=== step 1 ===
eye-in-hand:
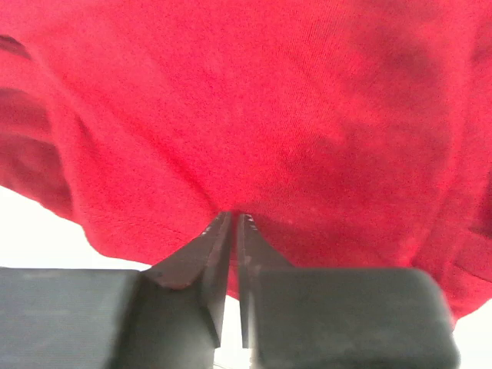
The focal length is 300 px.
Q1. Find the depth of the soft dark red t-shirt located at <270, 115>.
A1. about 14 cm

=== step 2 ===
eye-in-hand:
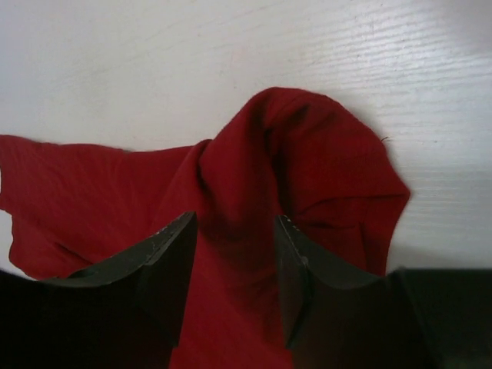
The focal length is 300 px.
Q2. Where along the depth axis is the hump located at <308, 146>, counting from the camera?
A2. about 16 cm

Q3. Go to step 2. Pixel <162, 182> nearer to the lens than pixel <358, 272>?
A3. no

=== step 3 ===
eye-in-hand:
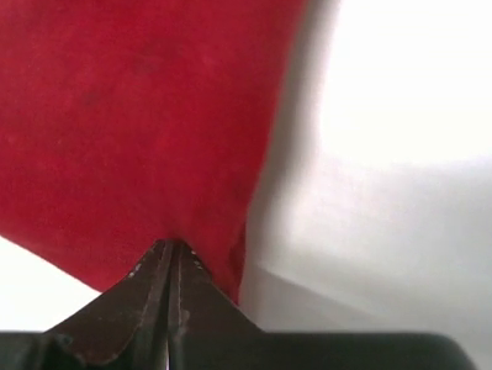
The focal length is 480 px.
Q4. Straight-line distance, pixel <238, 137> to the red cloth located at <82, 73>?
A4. about 7 cm

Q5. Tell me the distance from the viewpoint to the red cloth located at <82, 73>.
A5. about 16 cm

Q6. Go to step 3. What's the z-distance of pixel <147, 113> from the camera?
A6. about 15 cm

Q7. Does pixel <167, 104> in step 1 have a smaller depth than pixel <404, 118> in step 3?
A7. no

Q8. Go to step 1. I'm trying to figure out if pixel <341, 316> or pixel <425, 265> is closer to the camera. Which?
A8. pixel <341, 316>

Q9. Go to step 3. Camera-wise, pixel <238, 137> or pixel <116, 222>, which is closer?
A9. pixel <238, 137>

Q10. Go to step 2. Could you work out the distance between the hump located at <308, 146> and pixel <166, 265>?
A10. about 10 cm

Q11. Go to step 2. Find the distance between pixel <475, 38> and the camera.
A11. about 12 cm

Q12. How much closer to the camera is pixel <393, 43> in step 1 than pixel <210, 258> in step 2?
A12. 6 cm

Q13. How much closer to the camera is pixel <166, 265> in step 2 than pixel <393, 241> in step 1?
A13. 6 cm

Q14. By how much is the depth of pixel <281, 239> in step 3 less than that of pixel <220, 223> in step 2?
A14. 4 cm

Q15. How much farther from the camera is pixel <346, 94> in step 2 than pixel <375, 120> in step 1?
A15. 2 cm

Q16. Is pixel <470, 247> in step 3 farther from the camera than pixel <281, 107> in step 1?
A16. no

